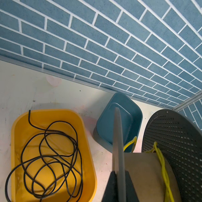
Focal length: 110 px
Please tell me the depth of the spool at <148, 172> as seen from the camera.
Around 10.7 cm.
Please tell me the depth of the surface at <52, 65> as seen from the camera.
Around 51.0 cm.
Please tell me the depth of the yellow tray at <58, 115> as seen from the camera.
Around 37.0 cm.
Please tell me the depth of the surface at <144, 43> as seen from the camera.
Around 42.8 cm.
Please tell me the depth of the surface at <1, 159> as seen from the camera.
Around 30.0 cm.
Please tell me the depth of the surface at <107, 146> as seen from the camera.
Around 37.7 cm.
